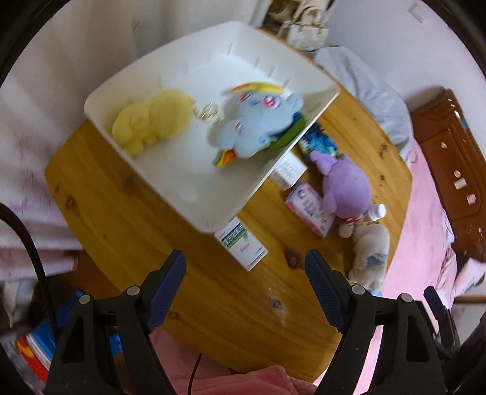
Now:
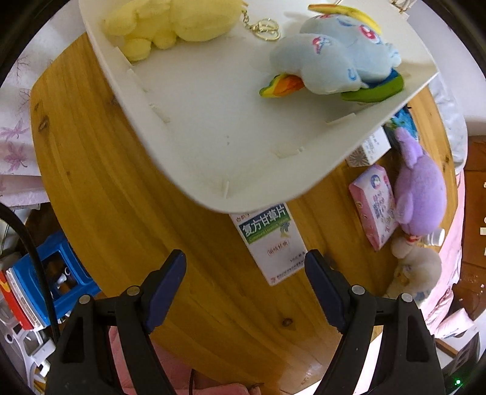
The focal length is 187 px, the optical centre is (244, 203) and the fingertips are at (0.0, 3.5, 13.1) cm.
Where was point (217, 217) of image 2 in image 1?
[208, 238]
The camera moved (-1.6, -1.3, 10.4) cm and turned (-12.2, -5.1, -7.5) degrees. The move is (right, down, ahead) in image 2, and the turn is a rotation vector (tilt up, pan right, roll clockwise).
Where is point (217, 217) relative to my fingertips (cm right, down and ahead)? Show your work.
Match in image 1: (208, 238)
Lens distortion: too large to triangulate
Estimated depth ≈ 12.8 cm
Right of the camera = (x - centre x) · depth / focal length = (217 - 244) · 12.8 / 187 = -1.8 cm
Down from the camera = (y - centre y) · depth / focal length = (217 - 203) · 12.8 / 187 = 1.0 cm
From the fingertips = (right, down, depth) - fingertips = (-1.8, 1.0, 12.8) - (0.0, 3.5, 13.1) = (-1.8, -2.5, -0.3) cm
Between the fingers? no
